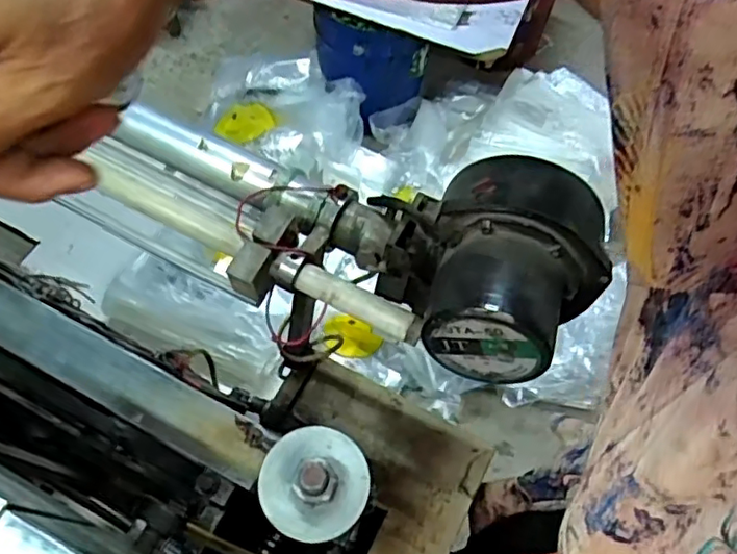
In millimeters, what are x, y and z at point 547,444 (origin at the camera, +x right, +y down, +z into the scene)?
(401, 376, 1442)

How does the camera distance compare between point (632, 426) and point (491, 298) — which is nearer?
point (632, 426)

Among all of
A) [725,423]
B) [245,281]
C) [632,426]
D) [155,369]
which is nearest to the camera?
[725,423]

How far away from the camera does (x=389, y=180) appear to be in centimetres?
177.6

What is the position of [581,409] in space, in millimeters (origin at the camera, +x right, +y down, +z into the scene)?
(497, 310, 1497)

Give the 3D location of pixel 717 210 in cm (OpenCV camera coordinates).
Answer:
(13.6, -2.6, 25.0)

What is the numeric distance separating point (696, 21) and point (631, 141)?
2.39 inches

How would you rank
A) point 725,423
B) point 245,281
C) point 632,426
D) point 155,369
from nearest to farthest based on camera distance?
1. point 725,423
2. point 632,426
3. point 155,369
4. point 245,281

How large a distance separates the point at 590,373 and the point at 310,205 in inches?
44.22

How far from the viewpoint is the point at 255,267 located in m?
0.419

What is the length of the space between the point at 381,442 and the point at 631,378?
0.890 ft

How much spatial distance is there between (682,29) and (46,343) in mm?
335

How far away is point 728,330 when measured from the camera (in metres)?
0.243

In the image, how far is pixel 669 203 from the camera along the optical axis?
0.271 m

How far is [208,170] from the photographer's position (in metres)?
0.492

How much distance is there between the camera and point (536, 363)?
1.205ft

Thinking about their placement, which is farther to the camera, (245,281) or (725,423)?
(245,281)

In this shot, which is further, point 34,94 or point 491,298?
point 491,298

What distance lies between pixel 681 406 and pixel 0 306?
1.123 feet

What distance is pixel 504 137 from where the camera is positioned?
1.671 meters

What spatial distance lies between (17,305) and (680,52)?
0.347m

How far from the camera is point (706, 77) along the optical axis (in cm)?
24.6

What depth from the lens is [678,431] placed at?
0.253 metres
